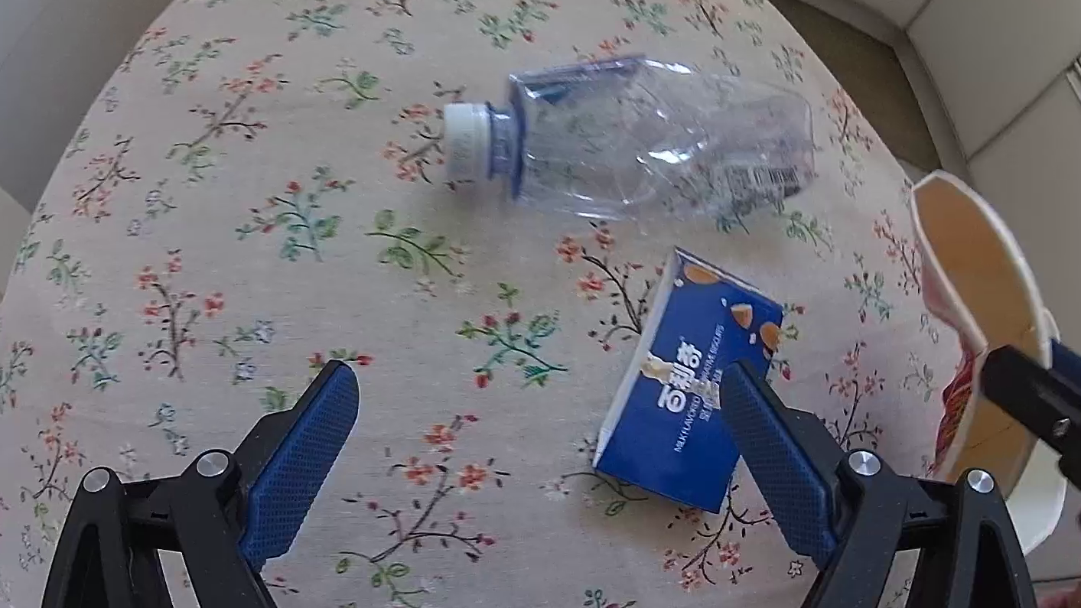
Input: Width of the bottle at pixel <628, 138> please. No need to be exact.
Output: Around 73 mm.
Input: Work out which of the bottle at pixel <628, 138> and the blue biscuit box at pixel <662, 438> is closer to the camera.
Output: The blue biscuit box.
